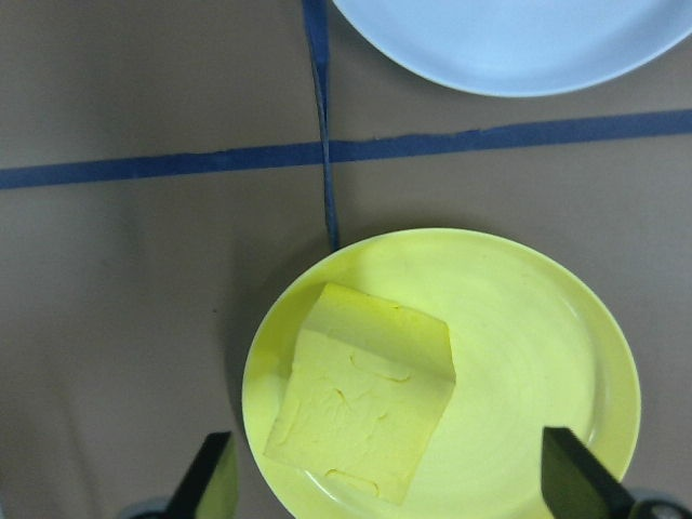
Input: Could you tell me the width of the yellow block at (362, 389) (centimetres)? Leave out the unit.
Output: 6.4
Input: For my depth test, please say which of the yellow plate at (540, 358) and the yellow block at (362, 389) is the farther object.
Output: yellow plate
